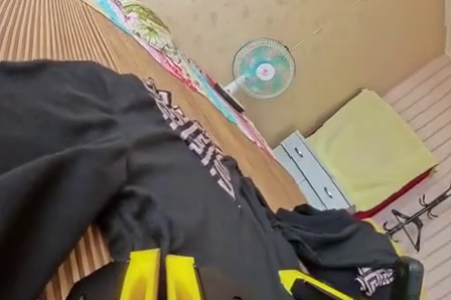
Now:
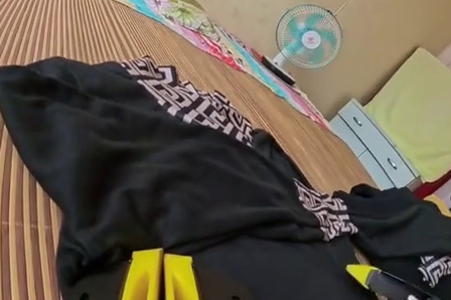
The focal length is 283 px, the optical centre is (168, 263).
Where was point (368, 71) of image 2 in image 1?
[314, 107]
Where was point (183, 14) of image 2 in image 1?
[150, 33]
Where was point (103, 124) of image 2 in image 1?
[94, 109]
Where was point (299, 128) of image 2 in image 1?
[247, 151]
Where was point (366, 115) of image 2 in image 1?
[308, 147]
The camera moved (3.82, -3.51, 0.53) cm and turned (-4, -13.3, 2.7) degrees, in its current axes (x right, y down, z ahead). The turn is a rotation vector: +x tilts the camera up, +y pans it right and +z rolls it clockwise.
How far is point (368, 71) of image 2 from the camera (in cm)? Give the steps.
Match in image 1: (314, 107)
Lens distortion: too large to triangulate
Depth ≈ 188.6 cm
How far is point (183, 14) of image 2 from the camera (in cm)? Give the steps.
Match in image 1: (150, 33)
Lens distortion: too large to triangulate
Depth ≈ 101.0 cm
